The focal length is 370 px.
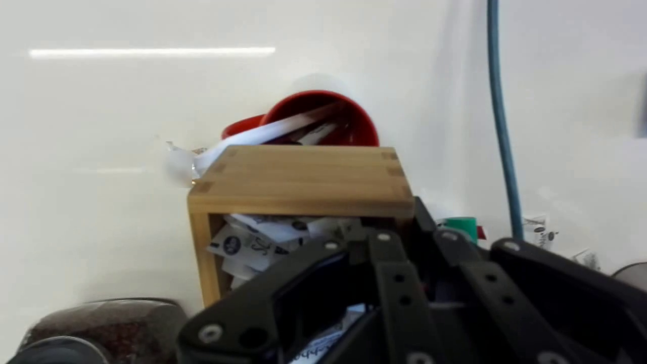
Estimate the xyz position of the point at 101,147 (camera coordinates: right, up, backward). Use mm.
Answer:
(-233, 38, -387)

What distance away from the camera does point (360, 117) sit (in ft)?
0.967

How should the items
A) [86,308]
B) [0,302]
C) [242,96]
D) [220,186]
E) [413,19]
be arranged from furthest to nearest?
[0,302], [86,308], [242,96], [413,19], [220,186]

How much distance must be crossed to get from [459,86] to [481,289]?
1.009 feet

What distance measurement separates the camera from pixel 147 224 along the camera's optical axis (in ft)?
1.411

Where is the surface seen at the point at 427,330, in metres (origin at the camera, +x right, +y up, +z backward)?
(0.021, -0.030, -0.076)

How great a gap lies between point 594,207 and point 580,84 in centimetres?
14.8

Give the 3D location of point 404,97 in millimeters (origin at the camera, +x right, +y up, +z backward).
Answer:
(78, 85, -364)

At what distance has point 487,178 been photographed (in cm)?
40.3

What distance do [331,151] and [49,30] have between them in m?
0.320

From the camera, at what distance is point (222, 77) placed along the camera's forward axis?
1.167 feet

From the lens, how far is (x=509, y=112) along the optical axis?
0.373 meters

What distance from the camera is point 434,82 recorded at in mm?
359

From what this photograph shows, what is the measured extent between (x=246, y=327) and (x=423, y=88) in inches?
12.72

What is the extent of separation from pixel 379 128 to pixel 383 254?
0.906 feet

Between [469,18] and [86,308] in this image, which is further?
[86,308]

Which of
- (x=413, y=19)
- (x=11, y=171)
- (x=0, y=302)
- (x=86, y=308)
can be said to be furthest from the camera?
(x=0, y=302)

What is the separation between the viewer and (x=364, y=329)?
0.087m

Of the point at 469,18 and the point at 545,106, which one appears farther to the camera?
the point at 545,106

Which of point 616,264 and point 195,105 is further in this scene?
point 616,264

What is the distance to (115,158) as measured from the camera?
1.290 ft

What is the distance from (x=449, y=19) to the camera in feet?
1.098

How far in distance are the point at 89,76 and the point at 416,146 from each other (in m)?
0.328
